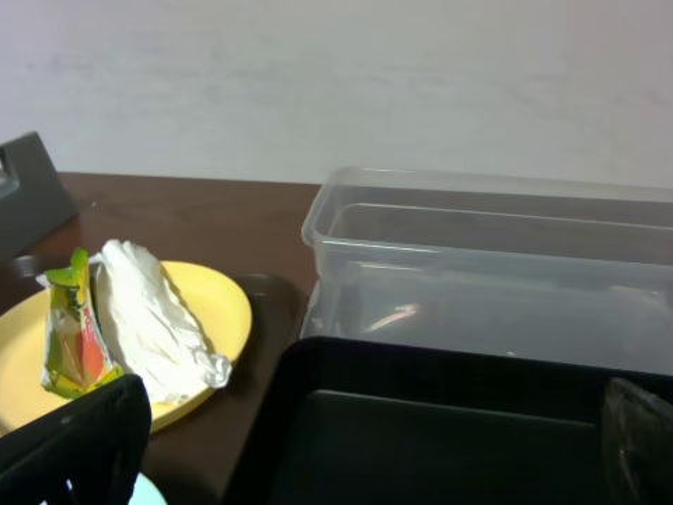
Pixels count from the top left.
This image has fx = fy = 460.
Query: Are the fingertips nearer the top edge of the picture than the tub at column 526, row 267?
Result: no
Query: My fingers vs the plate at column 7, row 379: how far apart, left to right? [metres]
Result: left 0.244 metres
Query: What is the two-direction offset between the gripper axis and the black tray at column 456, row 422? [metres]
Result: right 0.056 metres, down 0.151 metres
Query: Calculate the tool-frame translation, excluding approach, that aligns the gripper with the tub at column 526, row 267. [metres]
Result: right 0.096 metres, down 0.053 metres
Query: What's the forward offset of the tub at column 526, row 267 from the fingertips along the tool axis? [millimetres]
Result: roughly 178 millimetres
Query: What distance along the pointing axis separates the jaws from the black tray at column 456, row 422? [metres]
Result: roughly 0.148 metres
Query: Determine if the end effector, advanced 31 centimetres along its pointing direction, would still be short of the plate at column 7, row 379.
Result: no
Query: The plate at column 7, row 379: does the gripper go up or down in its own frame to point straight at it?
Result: down
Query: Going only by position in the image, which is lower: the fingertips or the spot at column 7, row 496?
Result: the spot at column 7, row 496
